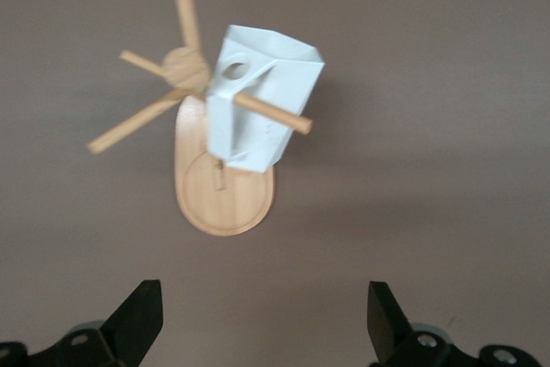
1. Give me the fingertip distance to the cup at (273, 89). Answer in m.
0.14 m, roughly.
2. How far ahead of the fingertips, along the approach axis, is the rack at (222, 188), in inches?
13 in along the approach axis.
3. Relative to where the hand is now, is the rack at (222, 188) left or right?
Left, judging by the image.
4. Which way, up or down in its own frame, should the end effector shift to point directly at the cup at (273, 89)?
Move the gripper up.
